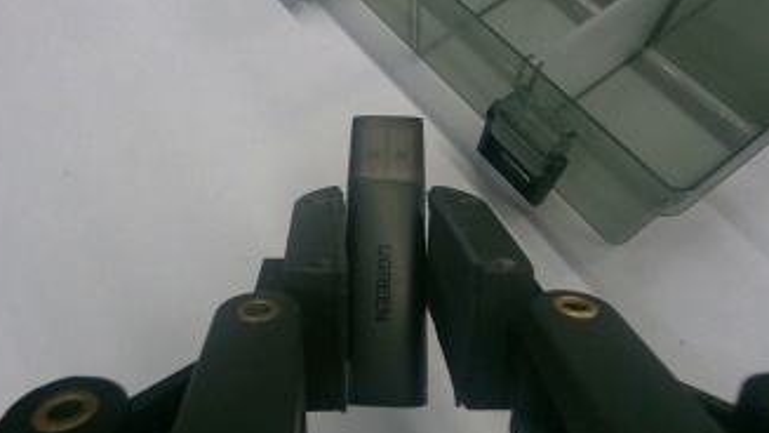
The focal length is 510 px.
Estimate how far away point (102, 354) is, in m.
0.160
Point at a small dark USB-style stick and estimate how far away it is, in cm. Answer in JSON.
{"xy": [386, 198], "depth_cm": 10.4}
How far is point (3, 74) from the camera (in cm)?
20.5
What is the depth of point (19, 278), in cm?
17.2
